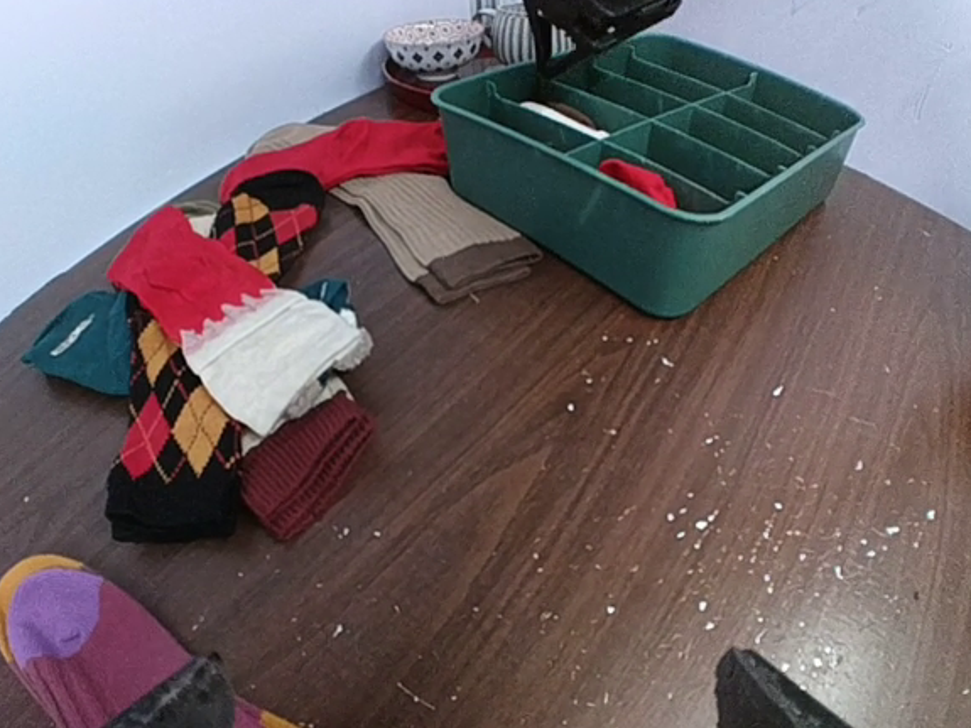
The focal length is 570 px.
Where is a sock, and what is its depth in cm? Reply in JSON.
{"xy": [294, 477], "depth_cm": 25.7}
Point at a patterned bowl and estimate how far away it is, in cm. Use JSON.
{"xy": [429, 49], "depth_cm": 52.9}
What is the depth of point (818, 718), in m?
0.06
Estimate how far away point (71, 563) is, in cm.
22.1
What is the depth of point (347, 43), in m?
0.55
